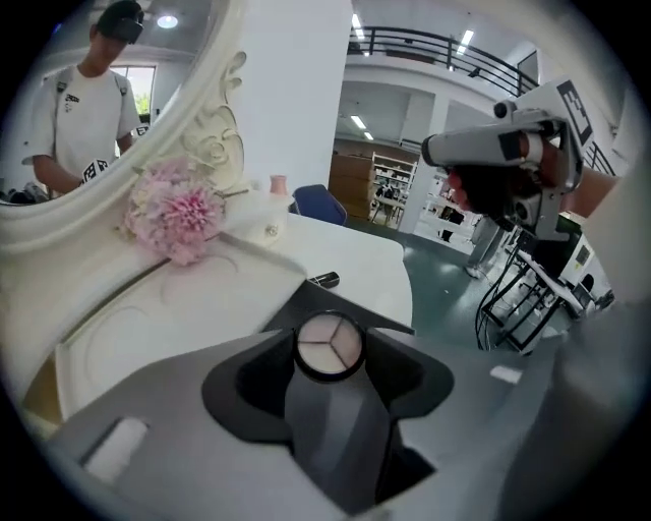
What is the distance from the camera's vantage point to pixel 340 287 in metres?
0.251

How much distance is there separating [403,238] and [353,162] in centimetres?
163.0

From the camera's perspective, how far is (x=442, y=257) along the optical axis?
2231 mm

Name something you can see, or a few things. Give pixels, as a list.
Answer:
- round black compact [328, 345]

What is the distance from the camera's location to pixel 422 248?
237.3 cm

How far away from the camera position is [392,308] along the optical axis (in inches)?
8.99

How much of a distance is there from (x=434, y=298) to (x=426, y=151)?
1.792 metres

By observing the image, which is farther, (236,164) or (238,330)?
(236,164)

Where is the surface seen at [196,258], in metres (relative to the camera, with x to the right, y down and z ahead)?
(-0.144, 0.002, 0.139)

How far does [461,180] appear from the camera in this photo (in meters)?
0.106

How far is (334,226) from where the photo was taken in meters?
0.455

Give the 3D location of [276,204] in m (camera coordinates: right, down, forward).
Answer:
(-0.104, -0.107, 0.292)

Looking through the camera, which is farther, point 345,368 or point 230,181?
point 230,181

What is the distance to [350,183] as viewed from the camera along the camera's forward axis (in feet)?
8.776

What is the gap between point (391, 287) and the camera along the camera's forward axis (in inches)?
10.59

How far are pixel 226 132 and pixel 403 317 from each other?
0.471 meters

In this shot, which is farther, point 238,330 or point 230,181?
point 230,181

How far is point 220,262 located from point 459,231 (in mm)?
3939
